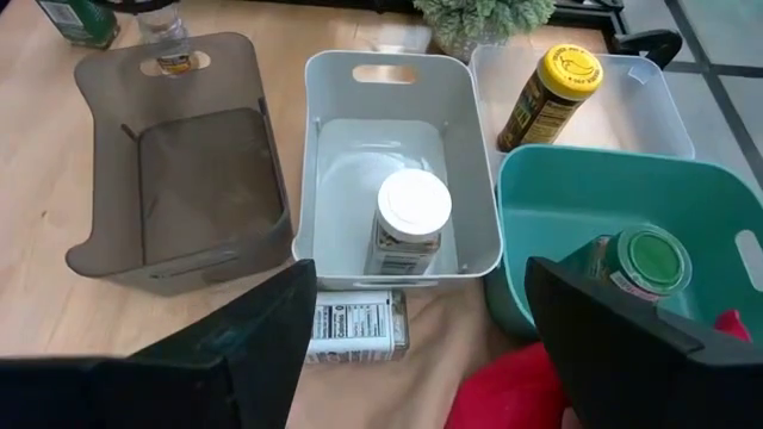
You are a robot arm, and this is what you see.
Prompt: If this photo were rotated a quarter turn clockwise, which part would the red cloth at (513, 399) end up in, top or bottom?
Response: bottom

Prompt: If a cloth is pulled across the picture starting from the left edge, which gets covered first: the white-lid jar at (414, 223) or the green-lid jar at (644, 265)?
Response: the white-lid jar

